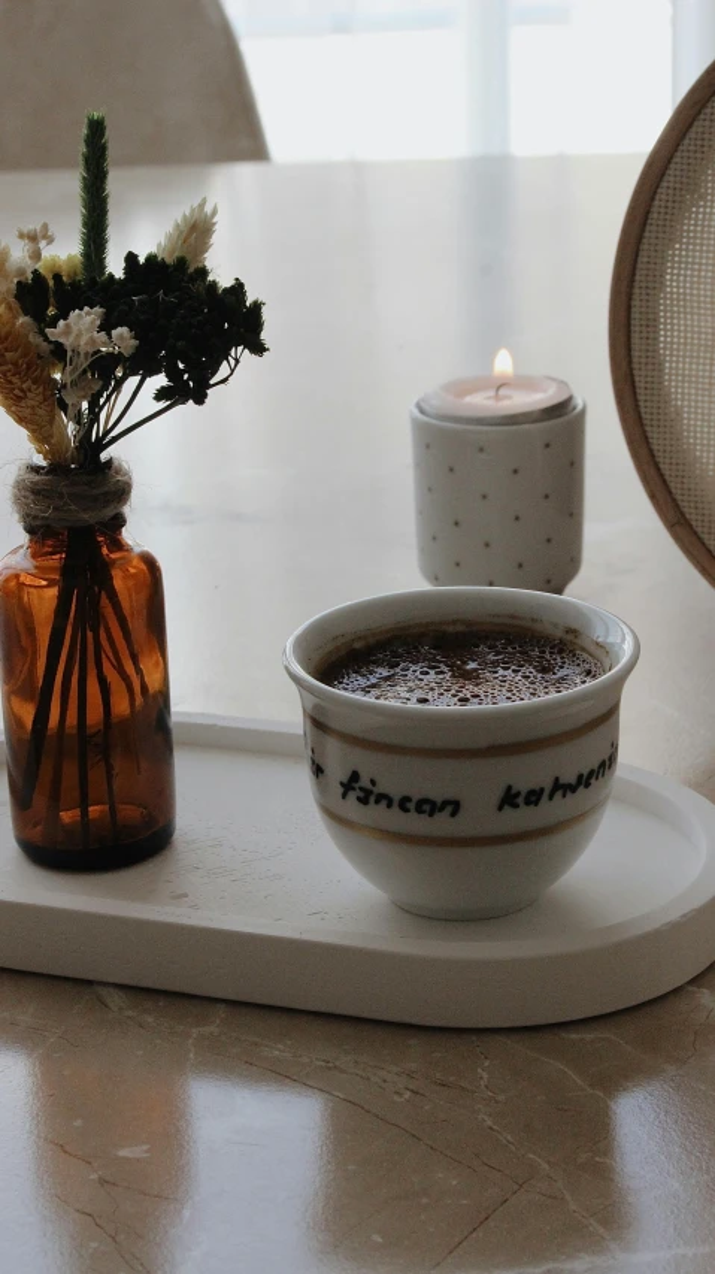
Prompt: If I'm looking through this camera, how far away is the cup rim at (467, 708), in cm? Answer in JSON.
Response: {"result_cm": 46.7}

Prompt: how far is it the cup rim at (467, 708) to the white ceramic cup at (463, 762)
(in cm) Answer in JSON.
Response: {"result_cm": 1.2}

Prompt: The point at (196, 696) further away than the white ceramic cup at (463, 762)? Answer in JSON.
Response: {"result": true}

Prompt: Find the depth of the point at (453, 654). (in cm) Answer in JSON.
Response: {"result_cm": 51.9}

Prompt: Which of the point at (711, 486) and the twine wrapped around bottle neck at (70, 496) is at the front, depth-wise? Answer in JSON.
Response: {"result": "twine wrapped around bottle neck at (70, 496)"}

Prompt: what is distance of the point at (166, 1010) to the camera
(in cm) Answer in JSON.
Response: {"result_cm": 49.3}

